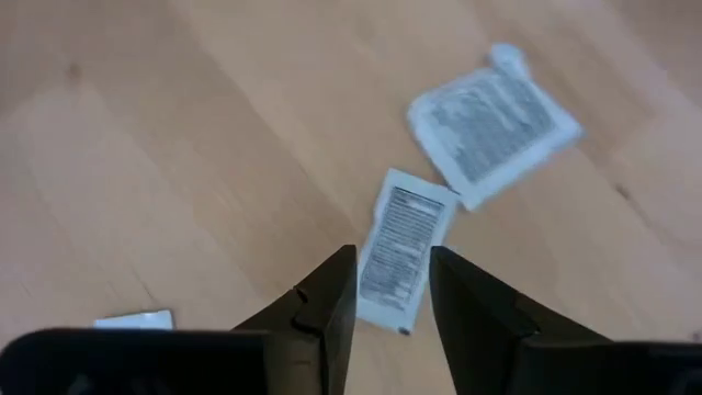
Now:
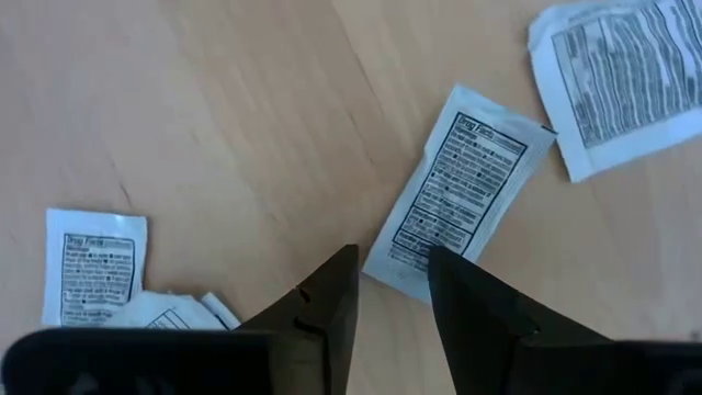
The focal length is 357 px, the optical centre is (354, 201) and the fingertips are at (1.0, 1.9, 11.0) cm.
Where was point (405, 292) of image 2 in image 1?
[376, 324]
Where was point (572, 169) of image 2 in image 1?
[468, 202]
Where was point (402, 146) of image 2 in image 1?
[346, 219]
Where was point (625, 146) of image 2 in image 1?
[498, 176]
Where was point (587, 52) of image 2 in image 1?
[450, 121]
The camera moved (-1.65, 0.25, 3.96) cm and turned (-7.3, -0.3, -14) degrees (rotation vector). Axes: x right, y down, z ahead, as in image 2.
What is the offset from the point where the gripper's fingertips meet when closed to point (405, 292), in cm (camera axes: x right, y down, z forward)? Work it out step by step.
Same point in image 1: (376, 324)
Lens distortion: small
With the camera's turn undone = (376, 324) rotated by (7.3, 0.3, 14) degrees = (353, 277)
Disparity in x = 353 - 405 = -52 px
Pixels from centre = 353 - 354 = -1 px
Depth = (focal length * move right - pixels from centre * move ahead) / disparity = (357 * (-1.65) - (-1) * 3.96) / (-52) = (-589.05 - (-3.96)) / (-52) = -585.09 / (-52) = 11.3 cm
Right of the camera = (x - centre x) * depth / focal length = (405 - 354) * 11.3 / 357 = 1.6 cm
Down from the camera = (y - centre y) * depth / focal length = (292 - 201) * 11.3 / 357 = 2.9 cm
Offset = (right, down, depth) - fingertips = (1.6, 2.9, 11.3) - (1.0, 1.9, 11.0) = (0.6, 1.0, 0.3) cm
Between the fingers? yes
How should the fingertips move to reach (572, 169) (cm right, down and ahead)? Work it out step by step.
Same point in image 1: (468, 202)
Lens distortion: small
With the camera's turn undone = (468, 202) rotated by (7.3, 0.3, 14) degrees = (472, 185)
Disparity in x = 472 - 572 = -100 px
Pixels from centre = 472 - 354 = 118 px
Depth = (focal length * move right - pixels from centre * move ahead) / disparity = (357 * (-1.65) - 118 * 3.96) / (-100) = (-589.05 - 467.28) / (-100) = -1056.33 / (-100) = 10.6 cm
Right of the camera = (x - centre x) * depth / focal length = (572 - 354) * 10.6 / 357 = 6.5 cm
Down from the camera = (y - centre y) * depth / focal length = (169 - 201) * 10.6 / 357 = -1.0 cm
Offset = (right, down, depth) - fingertips = (6.5, -1.0, 10.6) - (1.0, 1.9, 11.0) = (5.5, -2.9, -0.4) cm
Between the fingers? no
